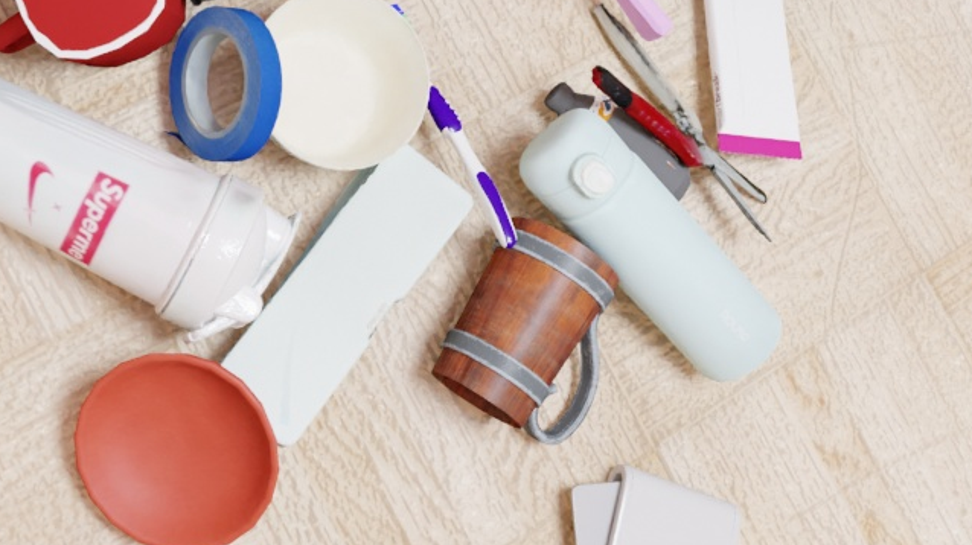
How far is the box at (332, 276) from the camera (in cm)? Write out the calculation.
Edges: (436, 165), (259, 403)
Actual span across the view ≈ 18.4 cm
Apparent span = √((436 - 259)² + (403 - 165)²) = 297 px
Focal length ≈ 1400 px
Distance from the camera = focal length × actual span / apparent span = 1400 × 18.4 / 297 = 86.7 cm
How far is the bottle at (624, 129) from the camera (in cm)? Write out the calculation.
Edges: (552, 87), (691, 183)
Actual span across the view ≈ 11.3 cm
Apparent span = √((691 - 552)² + (183 - 87)²) = 169 px
Distance from the camera = focal length × actual span / apparent span = 1400 × 11.3 / 169 = 93.6 cm
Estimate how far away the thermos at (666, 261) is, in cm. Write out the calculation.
Edges: (543, 130), (762, 364)
Actual span across the view ≈ 20.7 cm
Apparent span = √((762 - 543)² + (364 - 130)²) = 320 px
Distance from the camera = focal length × actual span / apparent span = 1400 × 20.7 / 320 = 90.6 cm
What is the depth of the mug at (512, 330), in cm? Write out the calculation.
Edges: (586, 247), (489, 415)
Actual span across the view ≈ 12.3 cm
Apparent span = √((586 - 489)² + (415 - 247)²) = 194 px
Distance from the camera = focal length × actual span / apparent span = 1400 × 12.3 / 194 = 88.8 cm
